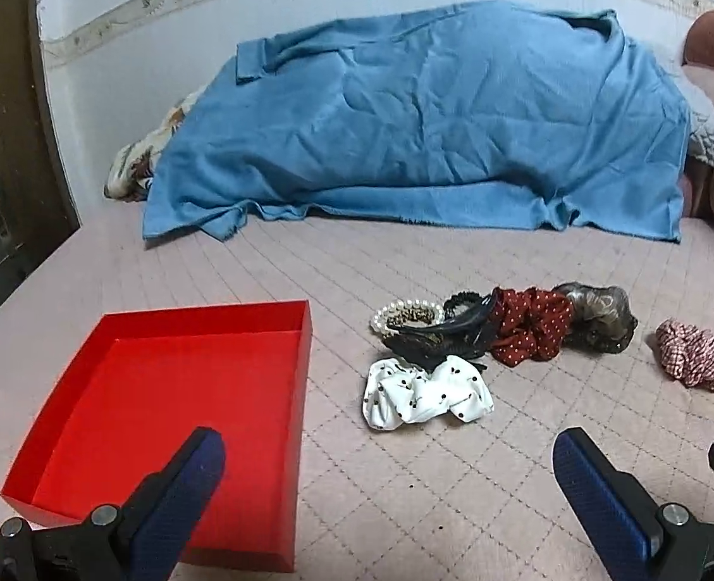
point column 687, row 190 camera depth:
45 centimetres
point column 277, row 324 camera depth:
42 centimetres
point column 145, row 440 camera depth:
32 centimetres
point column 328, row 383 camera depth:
35 centimetres
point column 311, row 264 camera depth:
54 centimetres
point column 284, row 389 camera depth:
35 centimetres
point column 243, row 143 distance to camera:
66 centimetres
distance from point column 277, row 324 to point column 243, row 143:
41 centimetres
